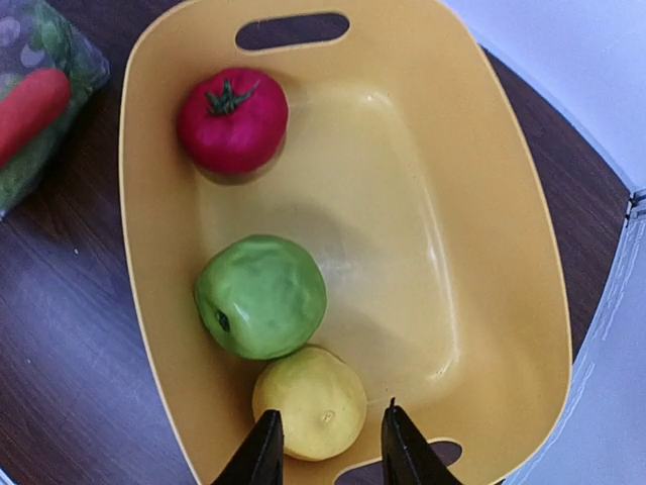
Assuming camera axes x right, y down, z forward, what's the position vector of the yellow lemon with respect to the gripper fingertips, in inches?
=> (-0.3, 1.2, 3.4)
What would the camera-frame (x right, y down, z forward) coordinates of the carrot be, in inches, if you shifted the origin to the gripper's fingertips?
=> (-8.4, -6.2, 3.6)
